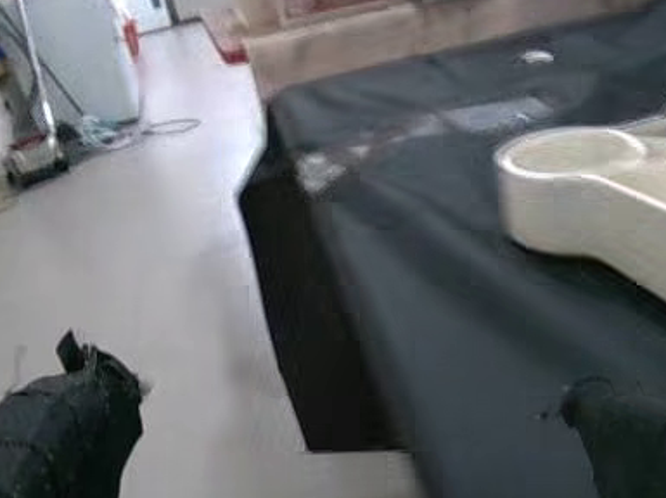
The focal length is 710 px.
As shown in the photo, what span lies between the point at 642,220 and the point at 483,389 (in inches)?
3.45

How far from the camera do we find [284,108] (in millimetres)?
627

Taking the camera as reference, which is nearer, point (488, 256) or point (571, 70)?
point (488, 256)

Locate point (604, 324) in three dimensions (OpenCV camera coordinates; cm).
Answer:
(9.5, 2.7, 24.9)

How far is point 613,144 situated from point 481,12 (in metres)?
0.731

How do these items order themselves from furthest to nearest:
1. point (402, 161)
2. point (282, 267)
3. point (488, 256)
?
1. point (282, 267)
2. point (402, 161)
3. point (488, 256)

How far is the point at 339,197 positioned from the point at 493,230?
0.105 m

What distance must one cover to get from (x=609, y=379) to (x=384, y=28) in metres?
0.822

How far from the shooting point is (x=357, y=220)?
1.224 feet

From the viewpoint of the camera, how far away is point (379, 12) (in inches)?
38.52

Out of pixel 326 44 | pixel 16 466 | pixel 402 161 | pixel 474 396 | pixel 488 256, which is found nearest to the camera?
pixel 16 466

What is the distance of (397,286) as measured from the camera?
305 mm

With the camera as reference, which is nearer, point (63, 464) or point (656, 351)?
point (63, 464)

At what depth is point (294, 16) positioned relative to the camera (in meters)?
0.986

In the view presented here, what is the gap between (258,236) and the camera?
78.4cm

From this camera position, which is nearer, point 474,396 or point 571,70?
point 474,396

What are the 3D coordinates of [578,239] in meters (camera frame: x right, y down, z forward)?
(0.100, -0.003, 0.295)

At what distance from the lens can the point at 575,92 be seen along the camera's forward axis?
1.598 feet

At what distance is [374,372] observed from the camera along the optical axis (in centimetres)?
27.1

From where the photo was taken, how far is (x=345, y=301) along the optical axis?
0.330 m

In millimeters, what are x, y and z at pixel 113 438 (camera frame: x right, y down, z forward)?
(-29, 25, 91)

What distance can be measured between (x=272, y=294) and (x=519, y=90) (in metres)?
0.404

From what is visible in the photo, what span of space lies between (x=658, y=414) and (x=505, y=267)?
21.9 cm
